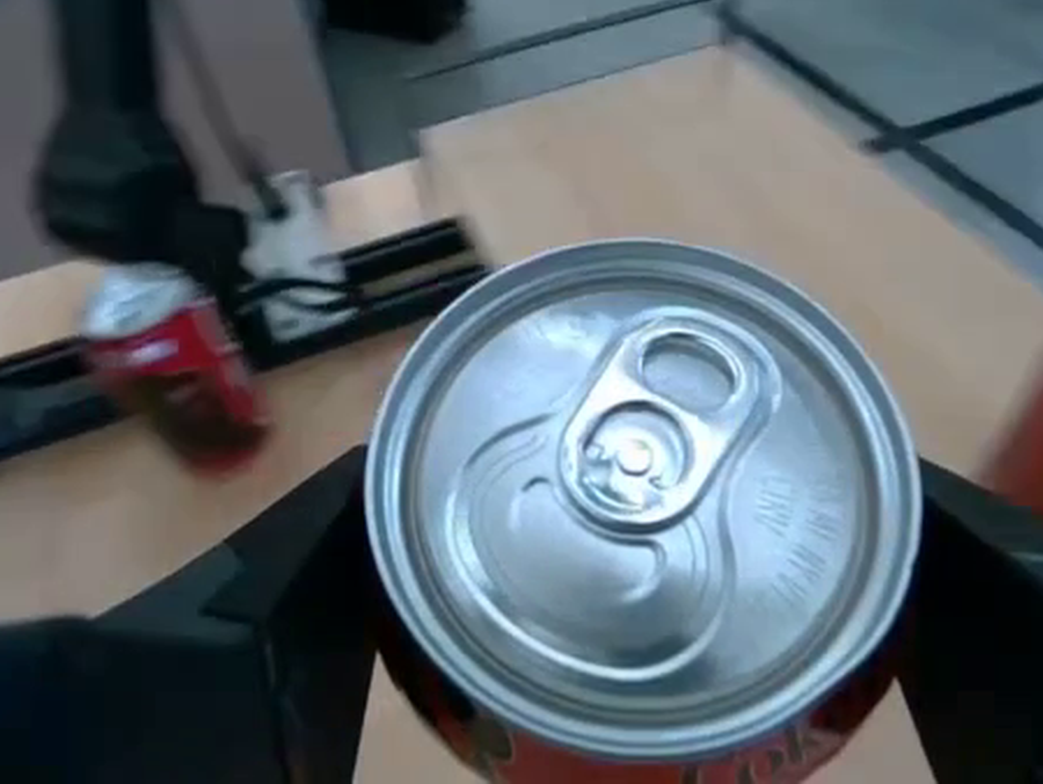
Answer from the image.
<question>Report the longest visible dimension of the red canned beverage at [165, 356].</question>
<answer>Around 12.4 cm</answer>
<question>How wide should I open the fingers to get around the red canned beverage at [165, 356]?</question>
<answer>Around 6.6 cm</answer>
